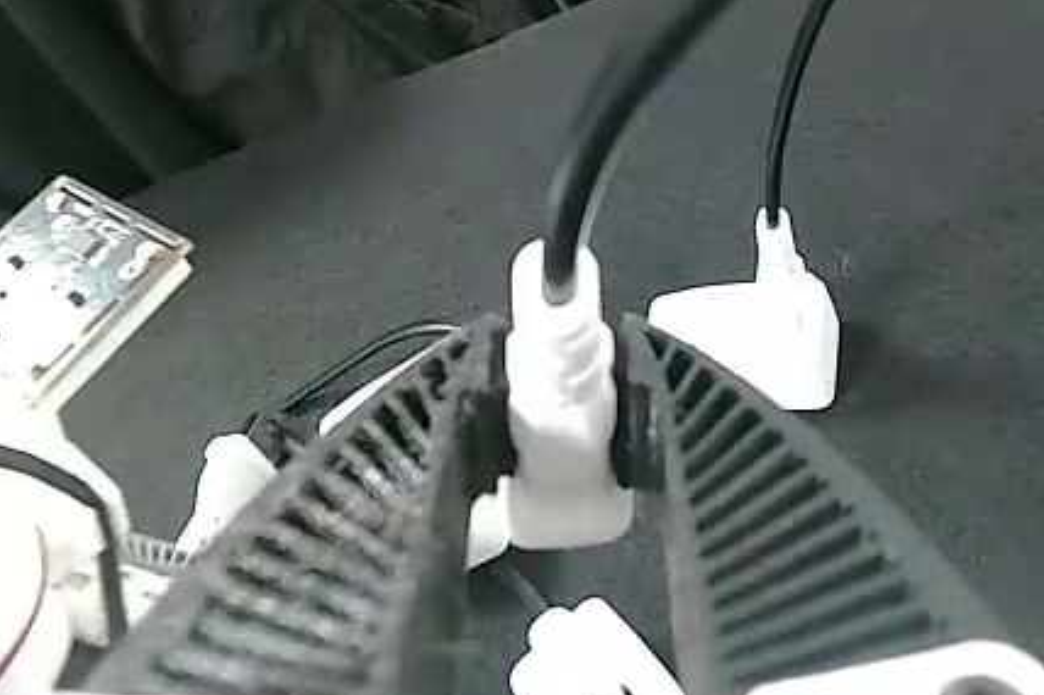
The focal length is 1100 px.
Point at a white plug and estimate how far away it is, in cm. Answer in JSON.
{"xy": [772, 327], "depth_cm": 26.9}
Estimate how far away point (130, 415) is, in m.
0.388
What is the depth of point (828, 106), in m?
0.346
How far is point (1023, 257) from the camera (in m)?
0.283
